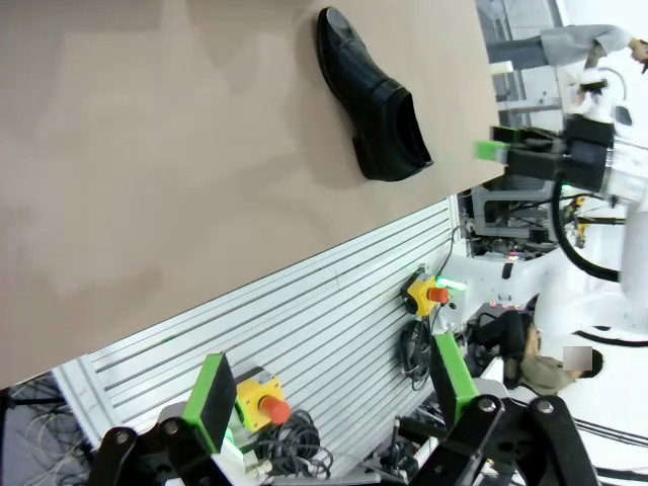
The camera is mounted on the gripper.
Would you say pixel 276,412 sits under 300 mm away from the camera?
Nope
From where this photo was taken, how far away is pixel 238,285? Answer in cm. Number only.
42.0
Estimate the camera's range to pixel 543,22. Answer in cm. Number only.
290.3
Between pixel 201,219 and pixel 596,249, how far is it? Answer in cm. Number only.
323.8
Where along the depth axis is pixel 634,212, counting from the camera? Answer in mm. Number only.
346
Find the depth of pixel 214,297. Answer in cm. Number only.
39.8
